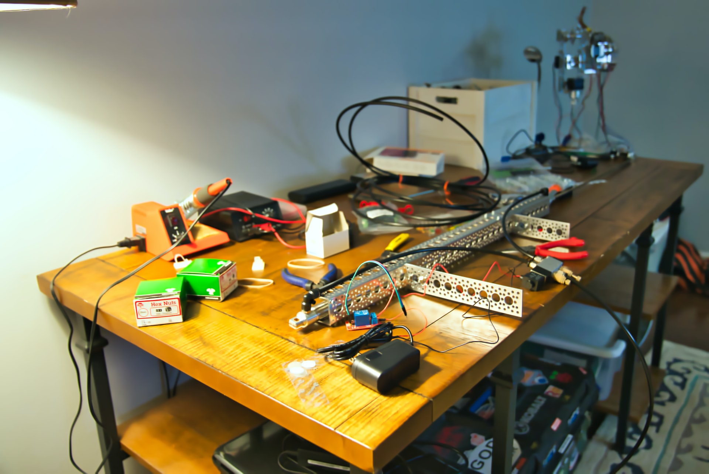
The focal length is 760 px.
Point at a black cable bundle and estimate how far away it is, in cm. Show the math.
Position in the image: (383, 176)
Edge pixels: (335, 127), (480, 215)
Span in pixels = √((480 − 335)² + (215 − 127)²) = 170 px
True span ≈ 38.2 cm
Distance = focal length × true span ÷ span in pixels = 760 × 38.2 ÷ 170 = 170.8 cm
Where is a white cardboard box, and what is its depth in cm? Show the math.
Position in the image: (475, 114)
Edge pixels: (408, 130), (536, 105)
Span in pixels = √((536 − 408)² + (130 − 105)²) = 130 px
True span ≈ 34.0 cm
Distance = focal length × true span ÷ span in pixels = 760 × 34.0 ÷ 130 = 198.8 cm
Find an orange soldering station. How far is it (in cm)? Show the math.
Position in the image: (177, 223)
Edge pixels: (133, 233), (225, 186)
Span in pixels = √((225 − 133)² + (233 − 186)²) = 103 px
True span ≈ 19.0 cm
Distance = focal length × true span ÷ span in pixels = 760 × 19.0 ÷ 103 = 140.2 cm
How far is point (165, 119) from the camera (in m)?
1.504
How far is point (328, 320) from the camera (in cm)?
117.0
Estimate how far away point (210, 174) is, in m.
1.607
